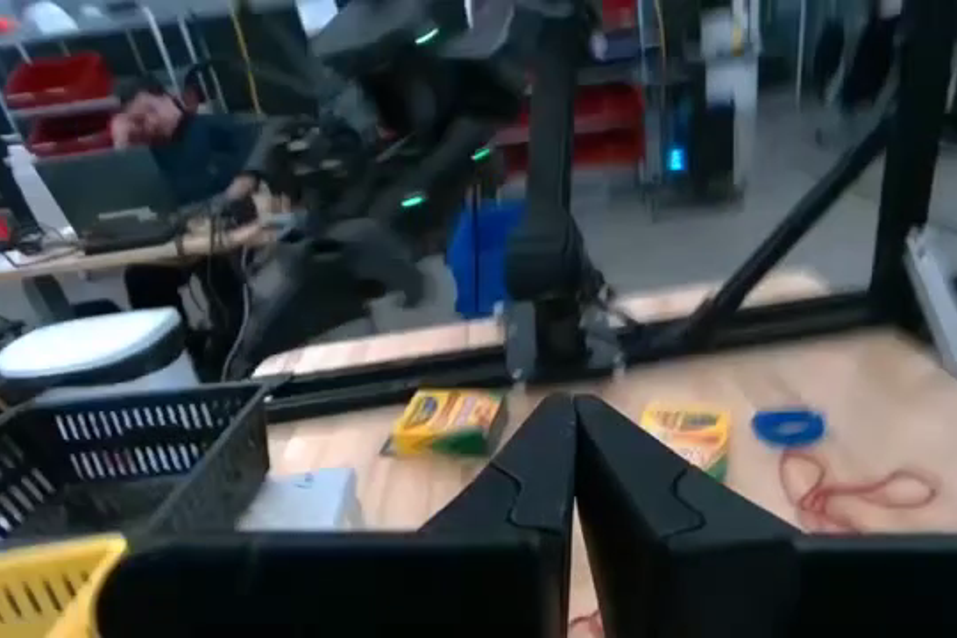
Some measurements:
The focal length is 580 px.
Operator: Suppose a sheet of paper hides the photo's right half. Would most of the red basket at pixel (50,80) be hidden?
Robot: No
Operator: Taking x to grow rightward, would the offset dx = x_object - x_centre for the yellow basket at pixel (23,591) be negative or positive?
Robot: Negative
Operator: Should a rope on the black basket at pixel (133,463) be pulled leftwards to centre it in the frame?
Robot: No
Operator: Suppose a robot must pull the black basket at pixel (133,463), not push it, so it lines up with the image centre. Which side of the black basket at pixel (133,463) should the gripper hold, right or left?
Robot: Right
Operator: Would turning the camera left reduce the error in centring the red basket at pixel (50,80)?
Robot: Yes
